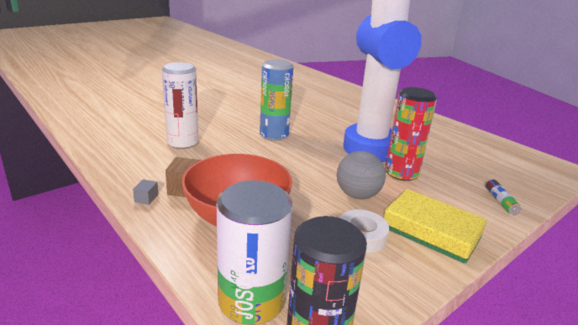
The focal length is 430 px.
Of the two, the block at column 145, row 191 and the can at column 275, row 99, the farther is the can.
Looking through the camera, the ball at column 360, row 175 is about 57.1cm away.
Measured from the camera, the closer of the spot at pixel column 577, row 233 and the spot at pixel column 282, row 206 is the spot at pixel column 282, row 206.
